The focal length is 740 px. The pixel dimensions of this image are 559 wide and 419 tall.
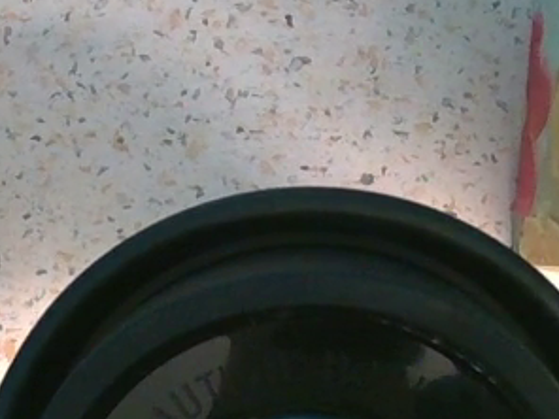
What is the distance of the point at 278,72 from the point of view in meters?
0.205

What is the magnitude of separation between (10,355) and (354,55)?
4.94 inches

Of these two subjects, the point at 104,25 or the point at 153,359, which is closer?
the point at 153,359

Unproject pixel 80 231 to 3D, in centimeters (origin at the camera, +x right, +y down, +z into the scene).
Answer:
(-5.4, 0.6, 20.4)

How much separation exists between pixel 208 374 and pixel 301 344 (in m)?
0.011

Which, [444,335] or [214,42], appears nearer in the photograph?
[444,335]

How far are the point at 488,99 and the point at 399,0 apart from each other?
0.119 ft

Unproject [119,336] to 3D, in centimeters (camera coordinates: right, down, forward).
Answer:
(-1.7, 1.4, 7.9)

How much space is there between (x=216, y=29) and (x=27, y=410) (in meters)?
0.137

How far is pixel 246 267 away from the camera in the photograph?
0.271 ft

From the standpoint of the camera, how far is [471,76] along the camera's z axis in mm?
203

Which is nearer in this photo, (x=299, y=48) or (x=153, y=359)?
(x=153, y=359)

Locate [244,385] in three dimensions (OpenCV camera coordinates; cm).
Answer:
(-0.4, 1.9, 7.9)

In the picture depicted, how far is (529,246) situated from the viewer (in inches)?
7.33

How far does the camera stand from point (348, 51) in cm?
20.5

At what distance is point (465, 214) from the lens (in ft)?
0.661

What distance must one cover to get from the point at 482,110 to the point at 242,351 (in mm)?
144

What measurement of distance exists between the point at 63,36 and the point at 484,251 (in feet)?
0.502

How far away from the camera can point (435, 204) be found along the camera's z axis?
0.202 metres

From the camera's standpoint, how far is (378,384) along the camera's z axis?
7.9 centimetres

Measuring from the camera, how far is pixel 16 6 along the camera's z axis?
0.208m
